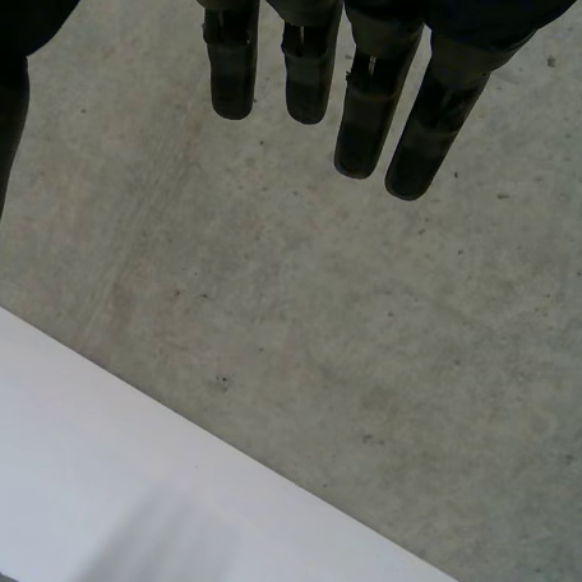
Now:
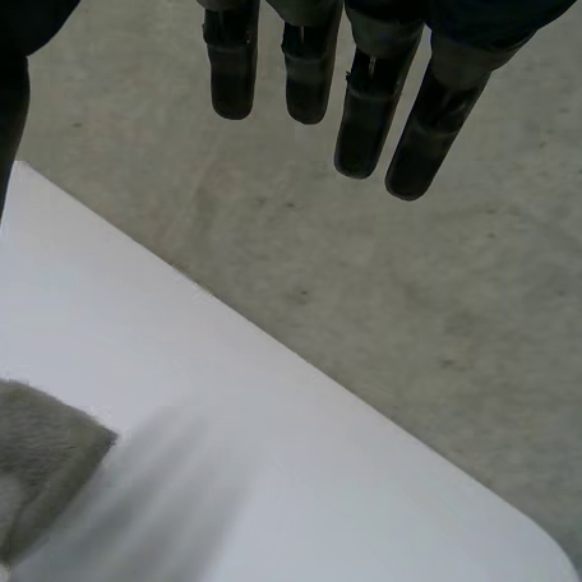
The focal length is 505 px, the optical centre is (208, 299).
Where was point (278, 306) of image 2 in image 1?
[202, 395]
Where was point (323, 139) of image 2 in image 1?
[232, 231]
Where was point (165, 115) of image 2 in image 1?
[76, 215]
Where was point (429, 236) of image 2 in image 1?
[336, 318]
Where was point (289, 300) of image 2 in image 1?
[211, 388]
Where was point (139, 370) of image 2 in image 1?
[56, 488]
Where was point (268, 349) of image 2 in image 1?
[195, 440]
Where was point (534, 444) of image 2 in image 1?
[457, 509]
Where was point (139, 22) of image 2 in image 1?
[46, 129]
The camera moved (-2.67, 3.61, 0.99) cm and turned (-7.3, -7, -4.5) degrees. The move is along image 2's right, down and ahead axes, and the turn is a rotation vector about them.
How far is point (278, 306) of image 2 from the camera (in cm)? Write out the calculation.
Match in image 1: (202, 395)
Lens distortion: small
Corrected for the turn = (202, 395) rotated by (7.3, 7, 4.5) degrees = (259, 332)
Shift in y = 332 - 306 = 26 px
Pixels from centre = 332 - 299 = 33 px
Depth = (focal length * move down - pixels from centre * move ahead) / shift = (505 * 3.61 - 33 * 0.99) / 26 = (1823.05 - 32.67) / 26 = 1790.38 / 26 = 68.9 cm
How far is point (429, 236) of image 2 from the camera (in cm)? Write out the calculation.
Match in image 1: (336, 318)
Lens distortion: small
Corrected for the turn = (336, 318) rotated by (7.3, 7, 4.5) degrees = (405, 266)
Shift in y = 266 - 236 = 30 px
Pixels from centre = 266 - 299 = -33 px
Depth = (focal length * move down - pixels from centre * move ahead) / shift = (505 * 3.61 - (-33) * 0.99) / 30 = (1823.05 - (-32.67)) / 30 = 1855.72 / 30 = 61.9 cm
